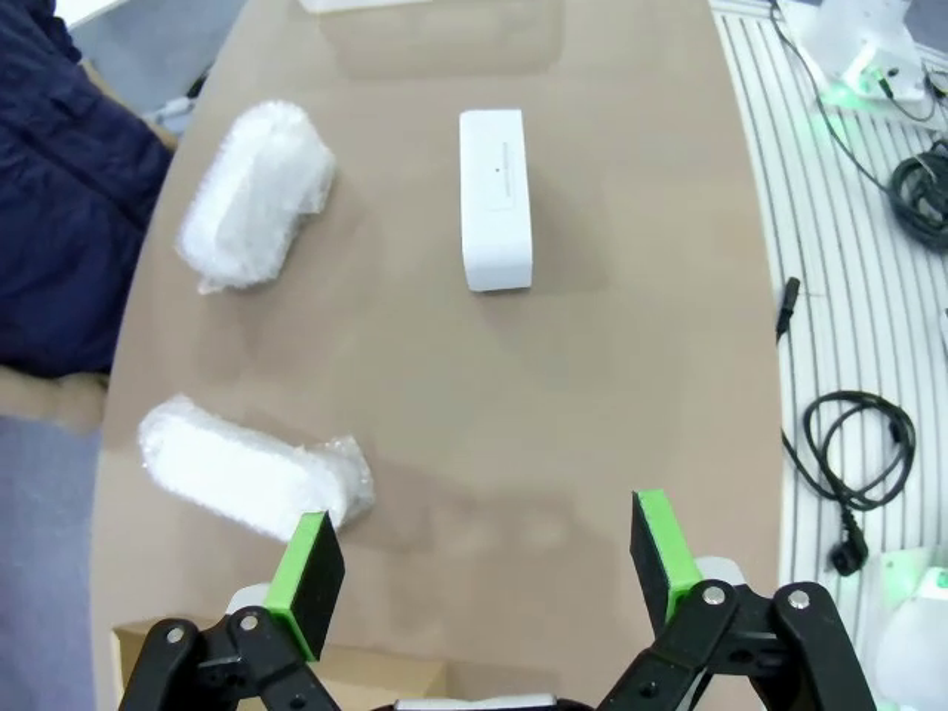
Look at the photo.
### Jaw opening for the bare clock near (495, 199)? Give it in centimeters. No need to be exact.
5 cm, roughly.

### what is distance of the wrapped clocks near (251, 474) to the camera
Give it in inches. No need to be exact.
13 in or so.

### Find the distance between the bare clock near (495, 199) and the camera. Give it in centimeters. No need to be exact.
About 36 cm from the camera.

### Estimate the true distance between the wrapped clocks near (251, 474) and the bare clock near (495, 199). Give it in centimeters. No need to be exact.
My estimate is 25 cm.

